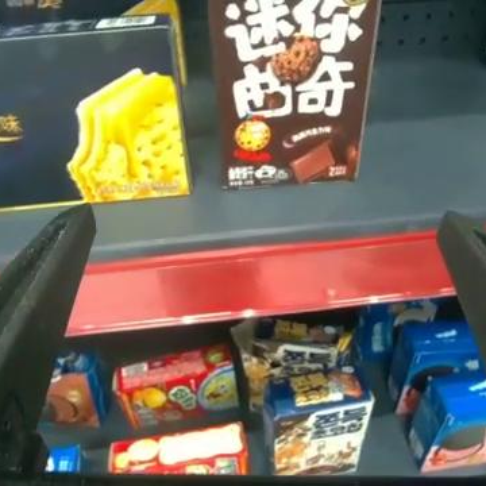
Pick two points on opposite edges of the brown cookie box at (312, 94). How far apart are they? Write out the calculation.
True span ≈ 8.8 cm
Edges: (218, 94), (367, 94)
Span in pixels = 367 − 218 = 149 px
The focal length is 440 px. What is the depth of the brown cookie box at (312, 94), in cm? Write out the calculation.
Distance from the camera = focal length × true span ÷ span in pixels = 440 × 8.8 ÷ 149 = 26.0 cm
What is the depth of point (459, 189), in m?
0.287
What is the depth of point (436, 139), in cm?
34.1
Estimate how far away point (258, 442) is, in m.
0.567
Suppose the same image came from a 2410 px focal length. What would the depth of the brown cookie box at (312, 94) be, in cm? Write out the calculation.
Distance from the camera = focal length × true span ÷ span in pixels = 2410 × 8.8 ÷ 149 = 142.3 cm
